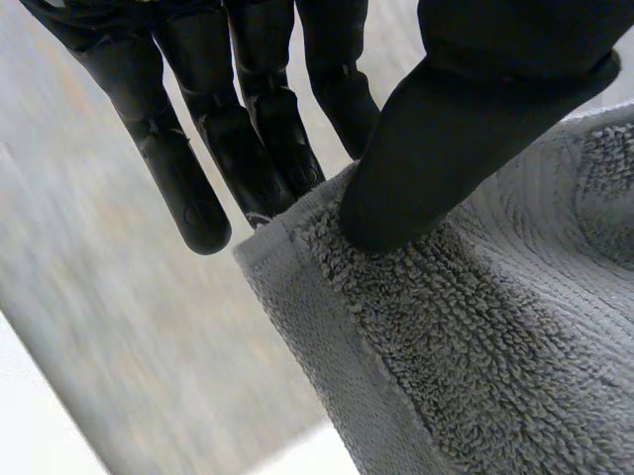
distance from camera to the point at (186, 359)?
54.5 centimeters
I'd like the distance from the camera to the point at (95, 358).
52.7 centimeters
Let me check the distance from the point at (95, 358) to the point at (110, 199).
21.9 centimeters
